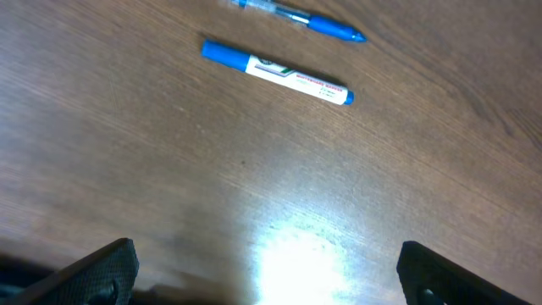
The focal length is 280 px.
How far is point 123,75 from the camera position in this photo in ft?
0.737

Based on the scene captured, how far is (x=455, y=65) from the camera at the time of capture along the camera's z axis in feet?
0.910

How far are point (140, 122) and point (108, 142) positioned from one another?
32 millimetres

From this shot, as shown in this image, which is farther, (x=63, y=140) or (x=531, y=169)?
(x=531, y=169)

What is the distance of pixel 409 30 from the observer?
261mm

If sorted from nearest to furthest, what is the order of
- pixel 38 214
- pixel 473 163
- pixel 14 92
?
pixel 14 92
pixel 38 214
pixel 473 163

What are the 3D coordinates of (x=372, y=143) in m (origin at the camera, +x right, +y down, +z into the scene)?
(0.105, -0.008, 0.277)

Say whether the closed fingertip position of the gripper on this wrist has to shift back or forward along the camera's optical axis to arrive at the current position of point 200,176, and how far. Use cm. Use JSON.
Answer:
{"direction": "forward", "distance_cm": 15.8}

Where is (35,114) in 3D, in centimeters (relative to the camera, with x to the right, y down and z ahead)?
(-18.7, -3.0, 21.9)

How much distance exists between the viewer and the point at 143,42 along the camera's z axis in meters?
0.222

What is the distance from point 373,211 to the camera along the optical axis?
0.965 feet

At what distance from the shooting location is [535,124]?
310 millimetres

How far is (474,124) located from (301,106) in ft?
0.649

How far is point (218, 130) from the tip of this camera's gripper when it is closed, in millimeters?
168

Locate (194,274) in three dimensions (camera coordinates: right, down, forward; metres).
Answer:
(-0.074, 0.121, 0.272)

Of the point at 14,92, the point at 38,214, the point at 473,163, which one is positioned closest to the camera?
the point at 14,92

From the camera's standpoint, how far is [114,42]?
219 millimetres

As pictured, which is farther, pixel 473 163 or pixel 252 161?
pixel 473 163

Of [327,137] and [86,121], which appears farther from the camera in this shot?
[327,137]

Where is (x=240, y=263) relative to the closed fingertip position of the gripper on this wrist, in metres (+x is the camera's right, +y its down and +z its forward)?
(-0.029, 0.079, 0.184)

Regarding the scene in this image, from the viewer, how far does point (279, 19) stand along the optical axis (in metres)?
0.238

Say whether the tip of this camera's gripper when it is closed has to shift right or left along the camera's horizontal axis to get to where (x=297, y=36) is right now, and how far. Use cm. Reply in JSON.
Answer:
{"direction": "right", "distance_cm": 2.6}

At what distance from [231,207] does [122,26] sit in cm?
17.9

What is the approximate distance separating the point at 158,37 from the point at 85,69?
0.210 ft

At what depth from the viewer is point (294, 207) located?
27.6 cm

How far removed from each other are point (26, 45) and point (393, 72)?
312mm

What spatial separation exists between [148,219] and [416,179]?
0.275 meters
